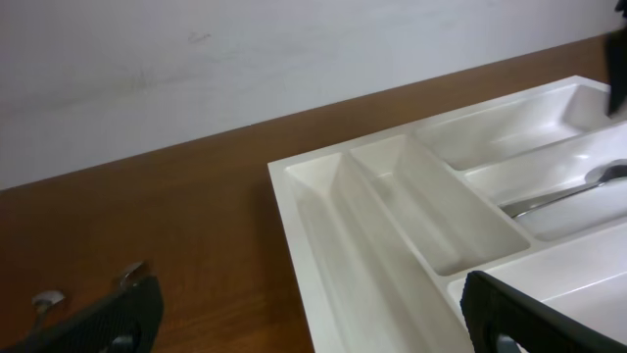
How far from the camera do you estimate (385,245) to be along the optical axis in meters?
0.290

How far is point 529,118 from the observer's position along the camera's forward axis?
0.418m

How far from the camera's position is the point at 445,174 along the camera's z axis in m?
0.319

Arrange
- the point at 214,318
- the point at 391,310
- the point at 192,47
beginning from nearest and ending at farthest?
the point at 391,310
the point at 214,318
the point at 192,47

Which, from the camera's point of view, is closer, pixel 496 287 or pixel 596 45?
pixel 496 287

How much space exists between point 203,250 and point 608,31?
0.922 metres

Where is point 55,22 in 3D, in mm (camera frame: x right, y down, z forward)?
(-382, -229, 464)

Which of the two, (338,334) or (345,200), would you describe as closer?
(338,334)

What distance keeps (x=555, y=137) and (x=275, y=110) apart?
1.452 feet

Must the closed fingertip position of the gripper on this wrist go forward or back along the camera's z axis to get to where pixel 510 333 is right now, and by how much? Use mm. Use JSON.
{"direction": "back", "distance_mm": 21}

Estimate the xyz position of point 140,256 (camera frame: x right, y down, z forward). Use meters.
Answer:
(-0.198, 0.090, 0.360)

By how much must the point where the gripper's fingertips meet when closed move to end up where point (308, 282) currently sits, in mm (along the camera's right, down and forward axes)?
(-4, 45, 142)

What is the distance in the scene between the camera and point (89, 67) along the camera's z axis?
501 mm

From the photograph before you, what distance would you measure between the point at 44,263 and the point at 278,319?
0.317 meters

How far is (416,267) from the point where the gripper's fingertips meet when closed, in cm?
16.6

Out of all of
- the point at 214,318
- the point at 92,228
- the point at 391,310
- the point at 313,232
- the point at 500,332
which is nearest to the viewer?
the point at 500,332

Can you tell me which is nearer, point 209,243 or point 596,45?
point 209,243

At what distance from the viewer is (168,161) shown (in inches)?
21.47

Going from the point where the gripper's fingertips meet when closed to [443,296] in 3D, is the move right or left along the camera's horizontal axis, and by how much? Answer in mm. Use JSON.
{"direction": "right", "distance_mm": 86}

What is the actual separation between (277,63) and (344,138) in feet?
0.639

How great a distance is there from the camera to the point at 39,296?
0.330 meters

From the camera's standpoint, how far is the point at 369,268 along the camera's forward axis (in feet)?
0.965

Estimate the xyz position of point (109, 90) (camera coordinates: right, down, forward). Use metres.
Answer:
(-0.341, -0.144, 0.524)

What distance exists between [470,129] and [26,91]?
0.663 m

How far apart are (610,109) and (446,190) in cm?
16.3

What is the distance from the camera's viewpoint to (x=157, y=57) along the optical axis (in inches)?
20.39

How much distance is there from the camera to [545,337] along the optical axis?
63 mm
